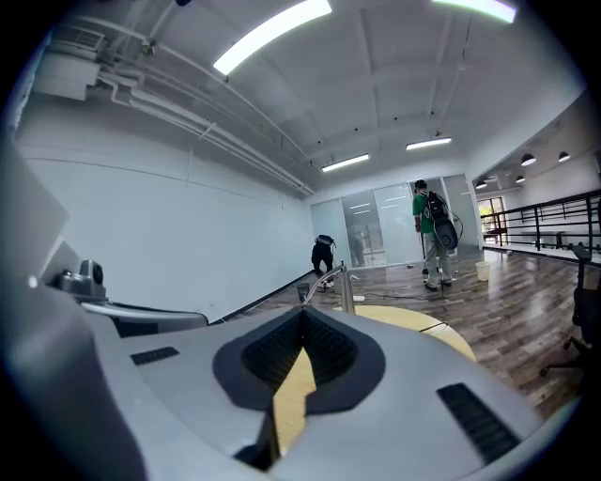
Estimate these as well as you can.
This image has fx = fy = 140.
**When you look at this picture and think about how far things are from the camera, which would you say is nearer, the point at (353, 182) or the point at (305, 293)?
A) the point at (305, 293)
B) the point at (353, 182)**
A

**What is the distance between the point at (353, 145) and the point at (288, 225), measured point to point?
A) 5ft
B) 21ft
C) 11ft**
C

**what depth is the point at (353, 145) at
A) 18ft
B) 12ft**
B

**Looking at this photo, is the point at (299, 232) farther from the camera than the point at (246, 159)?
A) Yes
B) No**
A

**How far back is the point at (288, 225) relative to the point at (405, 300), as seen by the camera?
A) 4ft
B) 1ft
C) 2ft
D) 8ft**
D

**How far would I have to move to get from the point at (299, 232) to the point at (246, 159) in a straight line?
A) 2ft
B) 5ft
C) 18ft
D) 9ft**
D

